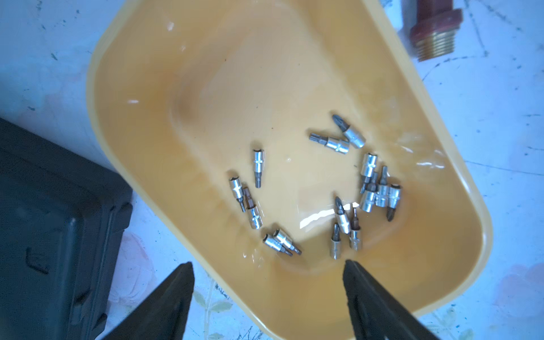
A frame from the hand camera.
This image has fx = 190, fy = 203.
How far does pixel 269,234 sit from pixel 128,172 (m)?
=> About 0.129 meters.
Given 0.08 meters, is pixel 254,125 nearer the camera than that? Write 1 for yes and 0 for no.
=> 0
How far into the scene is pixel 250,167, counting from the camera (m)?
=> About 0.178 meters.
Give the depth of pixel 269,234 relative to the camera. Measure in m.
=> It's roughly 0.191 meters from the lens.
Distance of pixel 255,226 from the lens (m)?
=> It's 0.183 meters away.
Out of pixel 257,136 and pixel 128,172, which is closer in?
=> Pixel 128,172, by the look of it.
